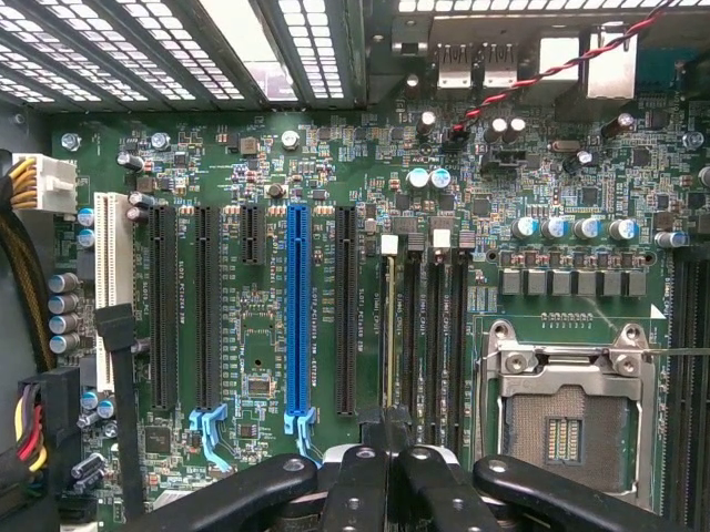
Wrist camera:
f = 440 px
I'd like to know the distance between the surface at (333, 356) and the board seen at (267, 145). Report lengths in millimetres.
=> 98 millimetres
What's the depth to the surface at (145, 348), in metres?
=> 0.193 metres
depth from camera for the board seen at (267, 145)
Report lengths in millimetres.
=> 193 millimetres
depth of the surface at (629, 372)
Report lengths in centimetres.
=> 18.2 centimetres
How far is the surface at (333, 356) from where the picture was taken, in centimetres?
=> 19.5 centimetres
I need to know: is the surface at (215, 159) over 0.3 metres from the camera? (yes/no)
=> No
